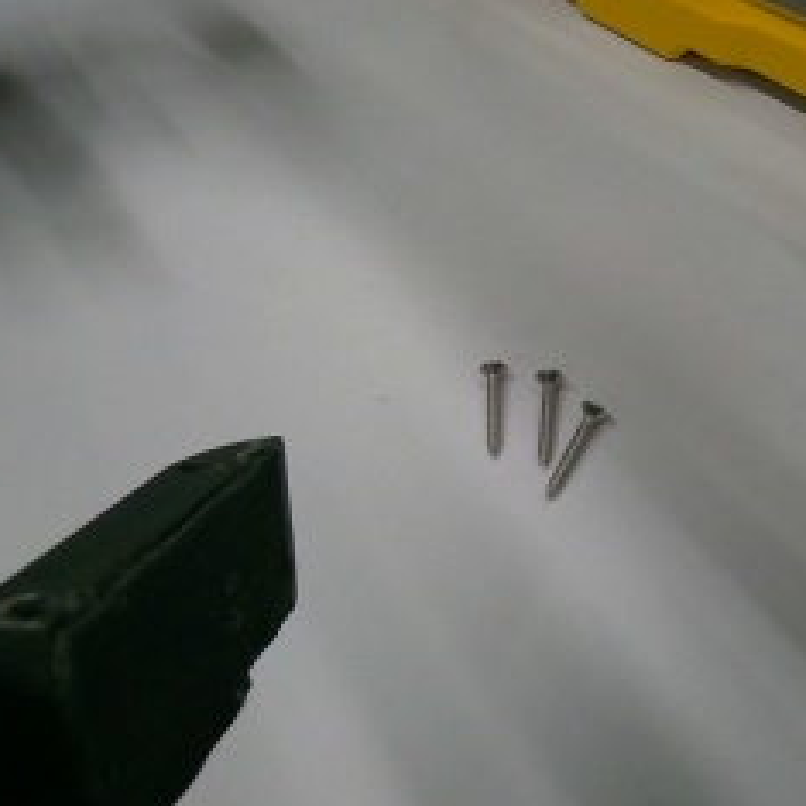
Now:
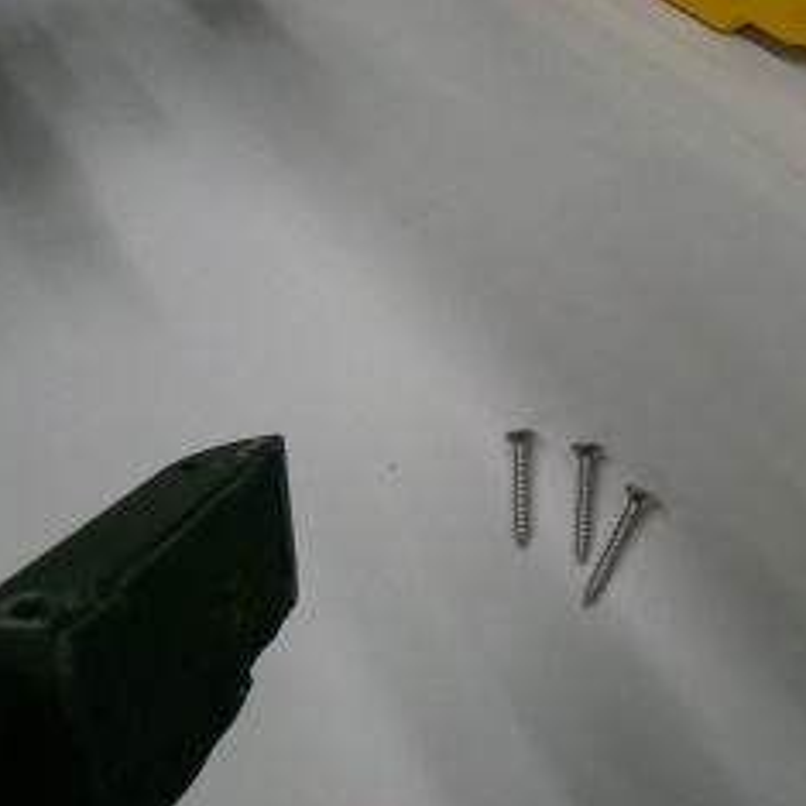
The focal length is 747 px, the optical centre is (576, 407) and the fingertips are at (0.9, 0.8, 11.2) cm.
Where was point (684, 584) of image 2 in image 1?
[632, 480]
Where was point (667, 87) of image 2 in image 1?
[621, 102]
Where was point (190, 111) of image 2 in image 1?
[205, 129]
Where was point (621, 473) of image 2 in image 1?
[578, 397]
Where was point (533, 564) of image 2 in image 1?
[503, 468]
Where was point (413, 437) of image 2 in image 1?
[399, 375]
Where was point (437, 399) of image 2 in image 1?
[420, 345]
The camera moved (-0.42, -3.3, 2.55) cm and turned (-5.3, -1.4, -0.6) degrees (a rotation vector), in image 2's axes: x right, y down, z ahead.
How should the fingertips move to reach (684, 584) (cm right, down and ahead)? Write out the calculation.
In image 1: (632, 480)
Lens distortion: small
Without the rotation = (632, 480) rotated by (5.3, 1.4, 0.6) degrees = (650, 411)
Shift in y = 411 − 584 = -173 px
Pixels from centre = 411 − 407 = 4 px
Depth = (focal length × move down − pixels from centre × move ahead) / shift = (747 × (-3.3) − 4 × 2.55) / (-173) = (-2465.1 − 10.2) / (-173) = -2475.3 / (-173) = 14.3 cm
Right of the camera = (x − centre x) × depth / focal length = (684 − 576) × 14.3 / 747 = 2.1 cm
Down from the camera = (y − centre y) × depth / focal length = (584 − 407) × 14.3 / 747 = 3.4 cm
From the fingertips = (right, down, depth) − fingertips = (2.1, 3.4, 14.3) − (0.9, 0.8, 11.2) = (1.2, 2.6, 3.1) cm
Between the fingers? no
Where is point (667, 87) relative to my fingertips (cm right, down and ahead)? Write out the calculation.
In image 1: (621, 102)
Lens distortion: small
Without the rotation = (621, 102) rotated by (5.3, 1.4, 0.6) degrees = (645, 18)
Shift in y = 18 − 87 = -69 px
Pixels from centre = 18 − 407 = -389 px
Depth = (focal length × move down − pixels from centre × move ahead) / shift = (747 × (-3.3) − (-389) × 2.55) / (-69) = (-2465.1 − (-991.95)) / (-69) = -1473.15 / (-69) = 21.4 cm
Right of the camera = (x − centre x) × depth / focal length = (667 − 576) × 21.4 / 747 = 2.6 cm
Down from the camera = (y − centre y) × depth / focal length = (87 − 407) × 21.4 / 747 = -9.2 cm
From the fingertips = (right, down, depth) − fingertips = (2.6, -9.2, 21.4) − (0.9, 0.8, 11.2) = (1.7, -10.0, 10.2) cm
Between the fingers? no
